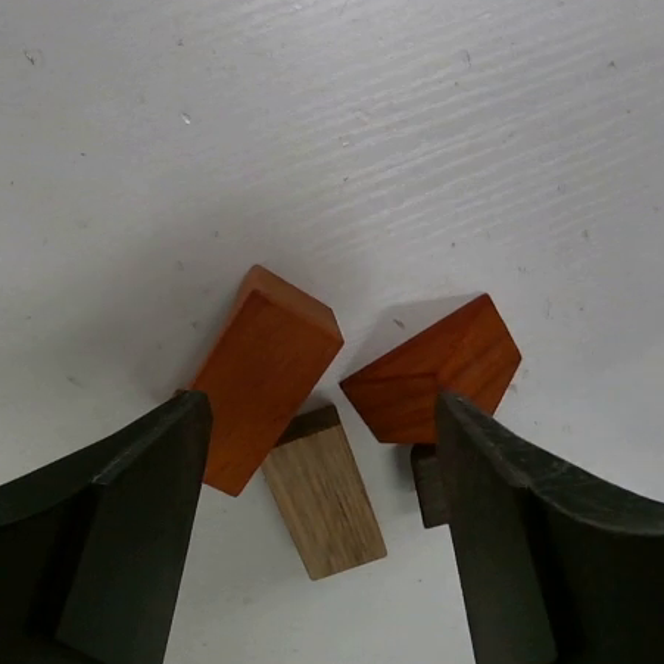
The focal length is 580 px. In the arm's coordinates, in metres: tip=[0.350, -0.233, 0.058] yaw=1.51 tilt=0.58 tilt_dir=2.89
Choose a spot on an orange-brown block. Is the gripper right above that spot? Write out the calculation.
Orange-brown block: at (465, 354)
Going straight down, the gripper lands at: (313, 380)
Error right in the picture: about 0.049 m
Error up in the picture: about 0.002 m
Picture right, in the arm's axes = (cos(yaw), sin(yaw)) = (cos(1.51), sin(1.51)) = (0.061, 0.998)
Picture up, in the arm's axes = (-sin(yaw), cos(yaw)) = (-0.998, 0.061)
Move = error right * picture right + error up * picture up = 0.049 * (0.061, 0.998) + 0.002 * (-0.998, 0.061) = (0.001, 0.049) m
New position = tip + move = (0.350, -0.233) + (0.001, 0.049) = (0.351, -0.184) m
Distance to move = sqrt(0.001^2 + 0.049^2) = 0.049 m
Lined up (within 0.02 m)? 0.049 >= 0.02, so no
